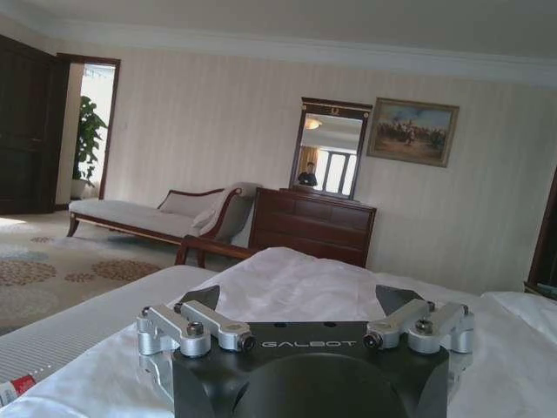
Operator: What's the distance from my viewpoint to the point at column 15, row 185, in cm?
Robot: approximately 397.6cm
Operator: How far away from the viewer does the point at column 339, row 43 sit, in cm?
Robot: approximately 348.6cm
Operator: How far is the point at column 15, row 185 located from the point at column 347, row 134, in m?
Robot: approximately 3.836m
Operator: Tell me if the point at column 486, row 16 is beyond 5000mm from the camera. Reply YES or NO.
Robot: NO
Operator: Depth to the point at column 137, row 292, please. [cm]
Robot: approximately 136.3cm
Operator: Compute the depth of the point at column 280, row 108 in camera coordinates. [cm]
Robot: approximately 369.5cm
